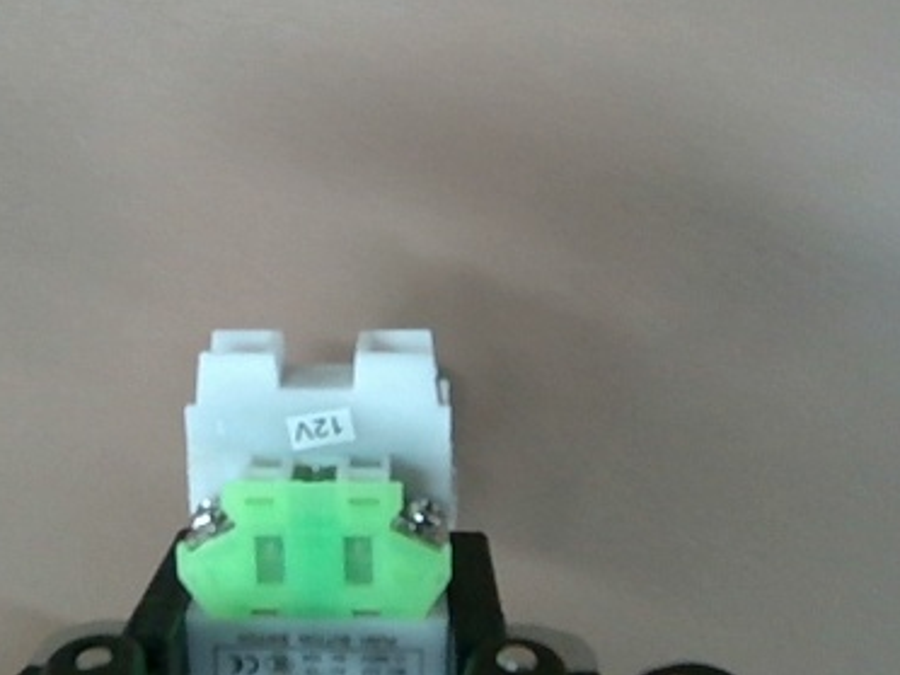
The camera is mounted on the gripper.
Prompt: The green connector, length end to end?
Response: Roughly 3.8 cm.

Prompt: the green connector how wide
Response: 2.0 cm

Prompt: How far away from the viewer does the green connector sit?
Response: Around 13.1 cm.

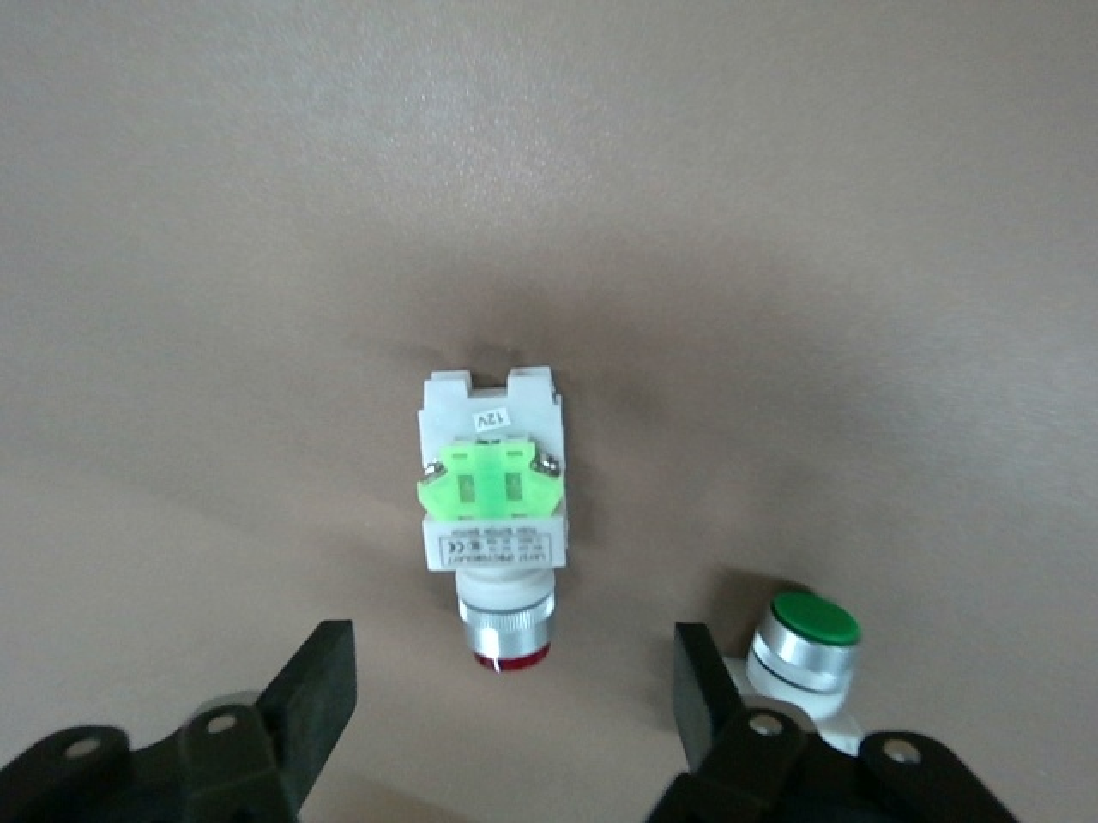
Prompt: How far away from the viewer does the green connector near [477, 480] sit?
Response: Around 17.3 cm.

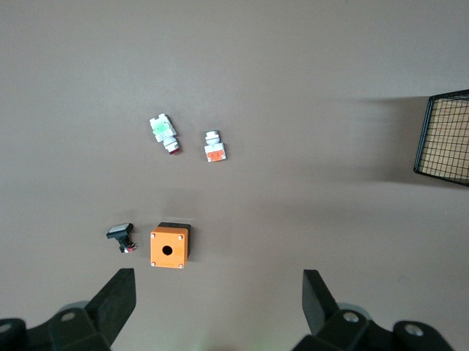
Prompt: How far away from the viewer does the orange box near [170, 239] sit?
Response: Around 58.4 cm.

